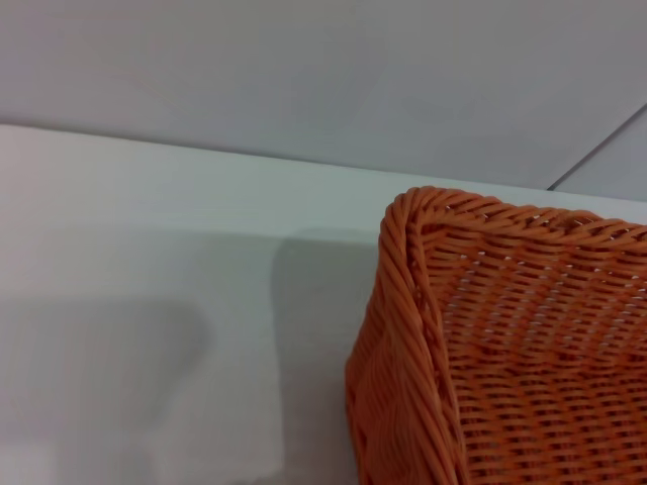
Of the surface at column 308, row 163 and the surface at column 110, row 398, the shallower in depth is the surface at column 110, row 398.
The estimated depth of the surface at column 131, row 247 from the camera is twenty-nine centimetres.
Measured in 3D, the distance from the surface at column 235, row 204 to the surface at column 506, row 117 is sixteen centimetres.
